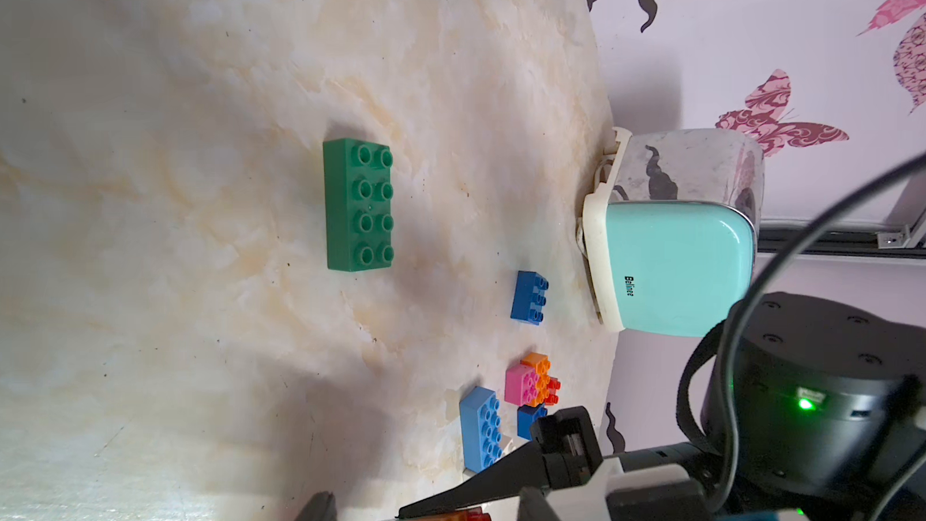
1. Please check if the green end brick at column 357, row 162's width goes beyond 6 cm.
no
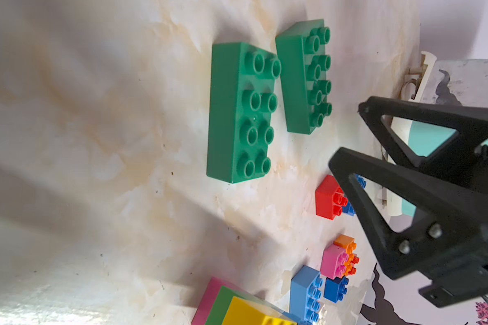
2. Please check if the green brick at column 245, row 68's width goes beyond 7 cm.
no
